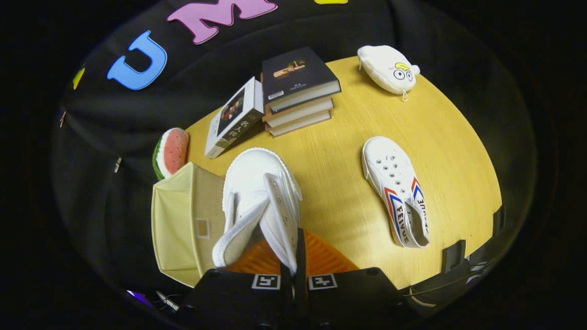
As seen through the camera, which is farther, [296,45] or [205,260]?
[296,45]

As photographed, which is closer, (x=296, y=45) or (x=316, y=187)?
(x=316, y=187)

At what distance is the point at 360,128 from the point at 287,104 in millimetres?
183

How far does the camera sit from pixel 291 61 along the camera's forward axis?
39.2 centimetres

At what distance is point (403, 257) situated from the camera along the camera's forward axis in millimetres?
217

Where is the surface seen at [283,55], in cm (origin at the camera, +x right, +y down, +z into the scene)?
(-3.3, -40.9, 43.0)

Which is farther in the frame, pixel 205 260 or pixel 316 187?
pixel 316 187

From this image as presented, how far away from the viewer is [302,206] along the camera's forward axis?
1.111 feet

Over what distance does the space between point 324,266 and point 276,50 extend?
752 millimetres

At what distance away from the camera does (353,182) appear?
1.059 ft

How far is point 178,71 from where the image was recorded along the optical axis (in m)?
0.464

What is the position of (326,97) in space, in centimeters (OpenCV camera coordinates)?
(7.1, -17.0, 33.2)

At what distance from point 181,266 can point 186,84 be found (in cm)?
77.7

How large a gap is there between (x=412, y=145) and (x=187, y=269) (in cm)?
64.6

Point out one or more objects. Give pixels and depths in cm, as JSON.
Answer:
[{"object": "storage box", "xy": [178, 225], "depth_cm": 33.5}]

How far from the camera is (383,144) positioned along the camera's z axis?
11.26 inches

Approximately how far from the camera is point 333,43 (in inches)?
20.43

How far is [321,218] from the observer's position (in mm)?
316
